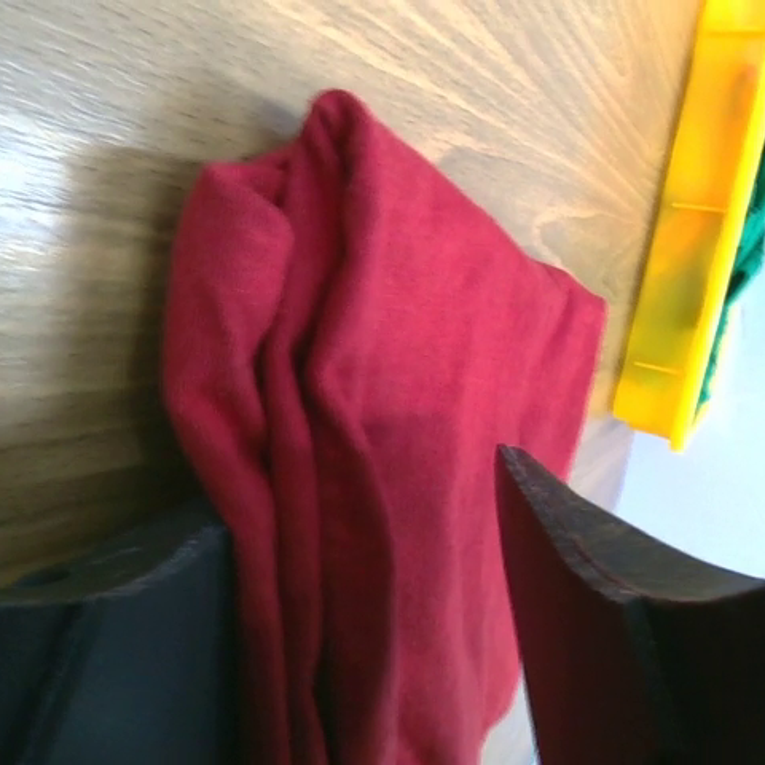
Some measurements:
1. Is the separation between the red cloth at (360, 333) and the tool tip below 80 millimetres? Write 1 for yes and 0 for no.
1
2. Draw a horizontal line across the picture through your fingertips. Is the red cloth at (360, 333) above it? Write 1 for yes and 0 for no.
1
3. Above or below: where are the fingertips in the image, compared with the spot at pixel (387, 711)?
above
